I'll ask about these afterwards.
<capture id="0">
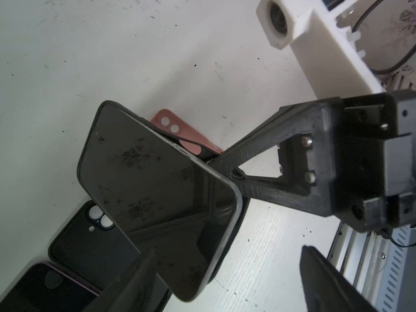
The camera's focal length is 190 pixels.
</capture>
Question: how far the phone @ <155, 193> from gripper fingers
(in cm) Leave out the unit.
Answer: 6.0

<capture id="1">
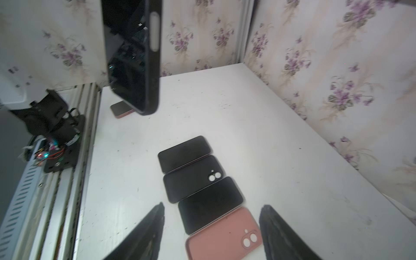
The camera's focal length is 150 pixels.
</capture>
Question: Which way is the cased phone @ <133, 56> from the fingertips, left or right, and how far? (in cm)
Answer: left: 5.2

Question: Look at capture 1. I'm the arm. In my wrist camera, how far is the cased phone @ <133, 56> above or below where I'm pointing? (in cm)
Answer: up: 8.4

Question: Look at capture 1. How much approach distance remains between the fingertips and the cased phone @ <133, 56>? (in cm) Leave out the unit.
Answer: 5.0

